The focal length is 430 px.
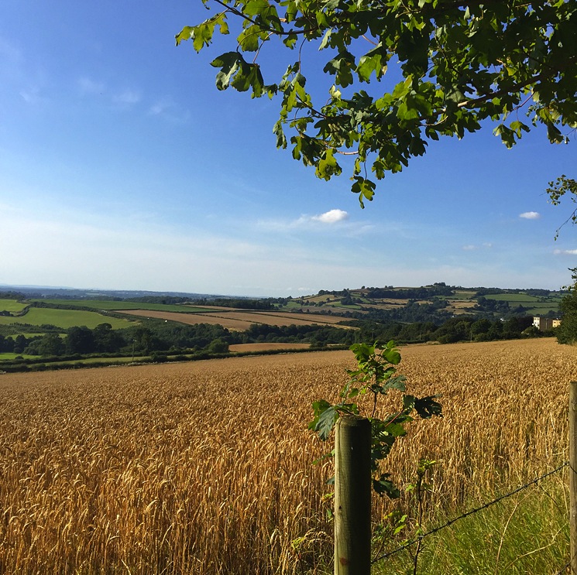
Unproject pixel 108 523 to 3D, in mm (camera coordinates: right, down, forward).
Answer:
(-1759, 2312, 4203)

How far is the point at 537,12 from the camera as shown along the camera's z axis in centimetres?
282

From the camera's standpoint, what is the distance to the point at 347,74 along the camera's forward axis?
289cm

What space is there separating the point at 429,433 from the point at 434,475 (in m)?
1.74

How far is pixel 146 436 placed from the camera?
9.82 m

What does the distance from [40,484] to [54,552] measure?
2520 millimetres

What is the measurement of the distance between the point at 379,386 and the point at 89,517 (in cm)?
402

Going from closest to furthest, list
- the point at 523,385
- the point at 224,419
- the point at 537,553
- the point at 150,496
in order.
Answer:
1. the point at 537,553
2. the point at 150,496
3. the point at 224,419
4. the point at 523,385

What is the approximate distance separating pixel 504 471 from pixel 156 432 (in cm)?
745

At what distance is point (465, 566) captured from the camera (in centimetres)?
314

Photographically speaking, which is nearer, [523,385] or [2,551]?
[2,551]

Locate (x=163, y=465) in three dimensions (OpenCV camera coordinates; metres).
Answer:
(-1.90, 2.71, 6.54)

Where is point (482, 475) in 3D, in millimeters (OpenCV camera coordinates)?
(2515, 2435, 5555)

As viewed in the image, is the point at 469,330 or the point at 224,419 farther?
the point at 469,330

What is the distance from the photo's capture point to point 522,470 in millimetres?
5629

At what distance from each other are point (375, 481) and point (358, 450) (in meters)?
0.93

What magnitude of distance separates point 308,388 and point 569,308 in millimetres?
39207

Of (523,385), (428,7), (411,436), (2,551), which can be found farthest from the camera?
(523,385)

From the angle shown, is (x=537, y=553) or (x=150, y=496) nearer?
(x=537, y=553)

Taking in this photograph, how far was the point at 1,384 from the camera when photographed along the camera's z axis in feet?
121

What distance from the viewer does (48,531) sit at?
167 inches

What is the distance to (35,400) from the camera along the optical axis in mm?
21609

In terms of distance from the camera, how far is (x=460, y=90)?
2.84m
